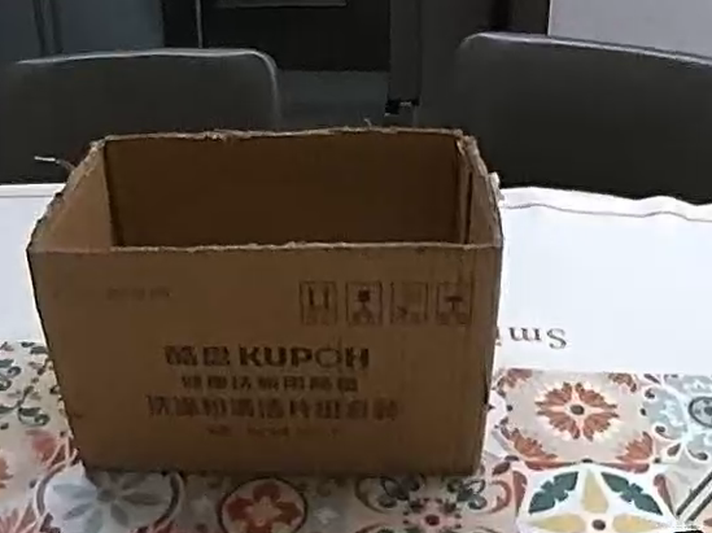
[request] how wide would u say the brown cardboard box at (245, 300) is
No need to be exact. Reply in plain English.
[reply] I'd estimate 23 cm.
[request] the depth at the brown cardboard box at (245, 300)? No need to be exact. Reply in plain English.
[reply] I'd estimate 37 cm.
